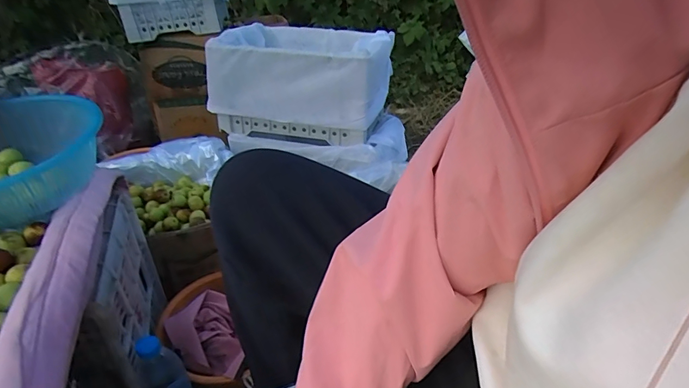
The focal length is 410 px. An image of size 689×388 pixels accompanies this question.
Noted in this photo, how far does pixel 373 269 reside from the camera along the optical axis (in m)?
0.32

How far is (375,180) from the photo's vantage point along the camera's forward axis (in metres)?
1.01

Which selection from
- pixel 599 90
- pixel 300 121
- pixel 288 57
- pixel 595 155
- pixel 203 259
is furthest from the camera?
pixel 300 121

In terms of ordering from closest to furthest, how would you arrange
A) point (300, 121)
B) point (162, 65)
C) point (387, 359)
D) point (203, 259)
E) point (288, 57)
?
point (387, 359), point (203, 259), point (288, 57), point (300, 121), point (162, 65)

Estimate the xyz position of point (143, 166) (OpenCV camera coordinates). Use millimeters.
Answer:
(-535, -73, 1098)

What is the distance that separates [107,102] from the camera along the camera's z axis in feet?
4.71

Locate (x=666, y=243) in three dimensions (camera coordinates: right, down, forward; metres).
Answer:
(0.126, 0.019, 0.161)

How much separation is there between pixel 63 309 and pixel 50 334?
0.109ft

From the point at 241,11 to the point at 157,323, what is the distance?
70.39 inches

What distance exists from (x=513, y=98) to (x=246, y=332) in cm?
50.1

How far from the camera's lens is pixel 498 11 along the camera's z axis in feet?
0.51

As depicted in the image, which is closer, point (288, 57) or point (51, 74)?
point (288, 57)

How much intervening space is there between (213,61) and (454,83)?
4.609 feet

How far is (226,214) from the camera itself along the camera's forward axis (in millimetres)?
463

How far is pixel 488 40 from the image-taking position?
16.3 cm

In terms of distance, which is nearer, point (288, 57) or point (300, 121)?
point (288, 57)

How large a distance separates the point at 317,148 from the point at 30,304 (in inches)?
29.44

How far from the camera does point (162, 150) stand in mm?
1099

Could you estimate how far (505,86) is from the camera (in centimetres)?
17.3

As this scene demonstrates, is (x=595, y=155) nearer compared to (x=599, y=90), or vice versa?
(x=599, y=90)

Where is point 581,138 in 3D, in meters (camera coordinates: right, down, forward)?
(0.100, -0.024, 0.174)

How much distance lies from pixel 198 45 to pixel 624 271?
145.8 cm

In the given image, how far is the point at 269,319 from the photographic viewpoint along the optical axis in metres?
0.52
